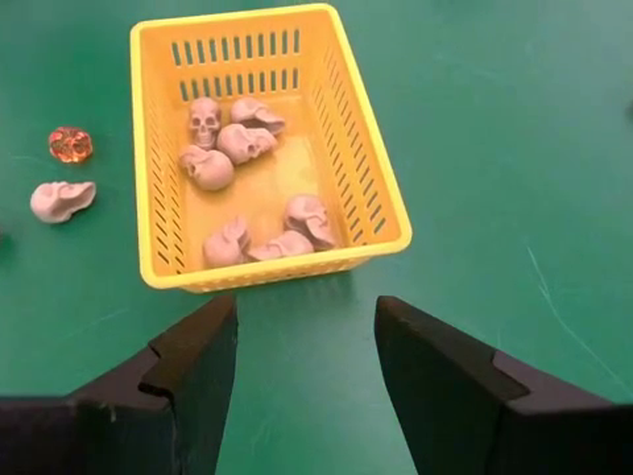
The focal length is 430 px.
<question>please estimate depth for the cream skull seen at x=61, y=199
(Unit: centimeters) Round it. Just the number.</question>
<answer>23</answer>
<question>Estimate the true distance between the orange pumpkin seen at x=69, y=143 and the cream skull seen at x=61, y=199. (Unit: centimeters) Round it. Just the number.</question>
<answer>4</answer>
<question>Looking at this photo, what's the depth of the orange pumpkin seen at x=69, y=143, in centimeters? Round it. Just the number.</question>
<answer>25</answer>
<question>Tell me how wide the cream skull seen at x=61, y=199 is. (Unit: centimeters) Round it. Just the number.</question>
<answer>2</answer>
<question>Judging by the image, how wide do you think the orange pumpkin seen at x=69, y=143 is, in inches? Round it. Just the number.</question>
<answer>1</answer>
